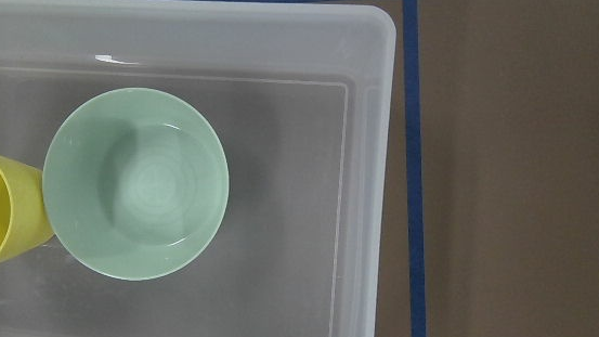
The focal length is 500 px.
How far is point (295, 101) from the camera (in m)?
0.35
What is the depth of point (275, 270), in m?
0.35
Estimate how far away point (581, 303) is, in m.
0.33
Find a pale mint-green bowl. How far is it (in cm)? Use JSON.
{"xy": [134, 175], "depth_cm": 35.7}
